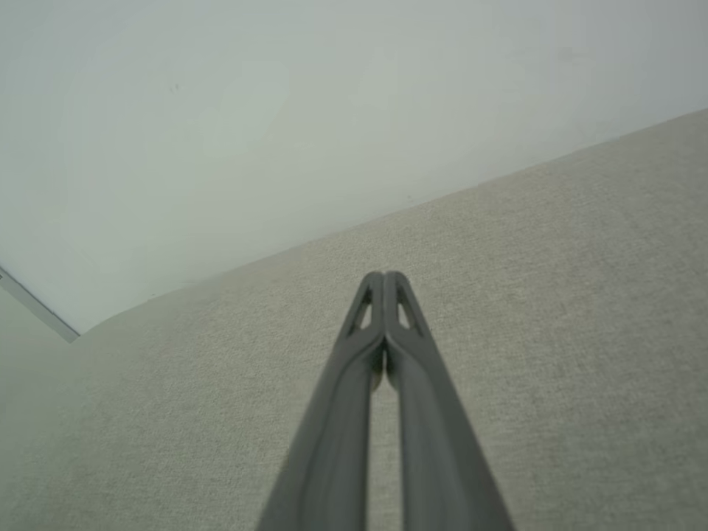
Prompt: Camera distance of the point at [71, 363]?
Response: The distance between the lens and the point at [71, 363] is 529 millimeters.

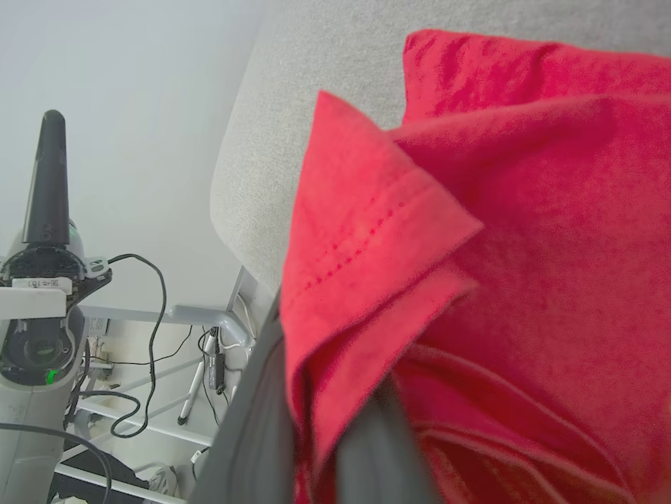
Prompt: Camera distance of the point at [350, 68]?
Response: The distance between the lens and the point at [350, 68] is 255 millimeters.

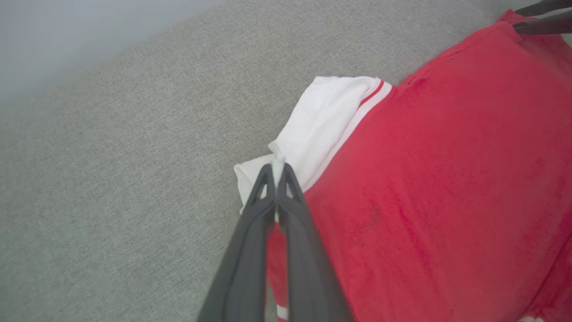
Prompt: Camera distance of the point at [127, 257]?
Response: The distance between the lens and the point at [127, 257] is 162 millimeters.

